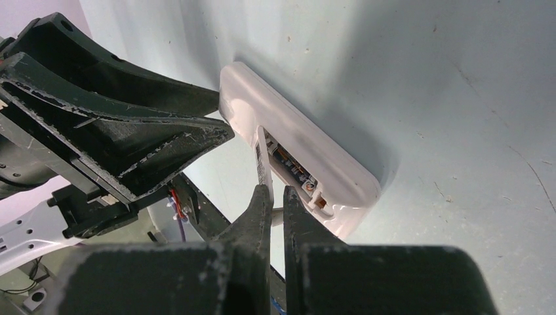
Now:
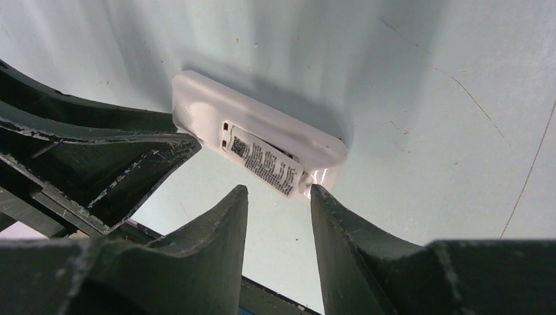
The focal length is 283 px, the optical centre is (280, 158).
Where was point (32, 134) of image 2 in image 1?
[72, 110]
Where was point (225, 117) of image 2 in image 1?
[259, 120]
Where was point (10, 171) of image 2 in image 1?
[55, 139]
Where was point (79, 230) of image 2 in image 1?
[110, 194]
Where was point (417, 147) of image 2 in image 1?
[457, 221]
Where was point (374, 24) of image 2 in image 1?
[445, 69]
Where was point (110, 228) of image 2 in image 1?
[136, 196]
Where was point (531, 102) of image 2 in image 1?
out of view
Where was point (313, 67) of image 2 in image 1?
[361, 94]
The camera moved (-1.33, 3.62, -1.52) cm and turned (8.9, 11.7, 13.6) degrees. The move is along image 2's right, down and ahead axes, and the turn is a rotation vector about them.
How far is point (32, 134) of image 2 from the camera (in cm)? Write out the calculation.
In image 1: (72, 110)
Lens distortion: small
With the camera's turn undone = (72, 110) rotated by (-8.9, -11.7, -13.6) degrees = (-35, 217)
Disparity in y = 217 - 134 = 83 px
Pixels from centre = 217 - 158 = 59 px
Depth = (focal length · move down - pixels from centre · move ahead) / disparity = (283 · 3.62 - 59 · (-1.52)) / 83 = (1024.46 - (-89.68)) / 83 = 1114.14 / 83 = 13.4 cm
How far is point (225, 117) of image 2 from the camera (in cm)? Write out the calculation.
In image 1: (259, 120)
Lens distortion: small
With the camera's turn undone = (259, 120) rotated by (-8.9, -11.7, -13.6) degrees = (196, 177)
Disparity in y = 177 - 117 = 60 px
Pixels from centre = 177 - 158 = 19 px
Depth = (focal length · move down - pixels from centre · move ahead) / disparity = (283 · 3.62 - 19 · (-1.52)) / 60 = (1024.46 - (-28.88)) / 60 = 1053.34 / 60 = 17.6 cm
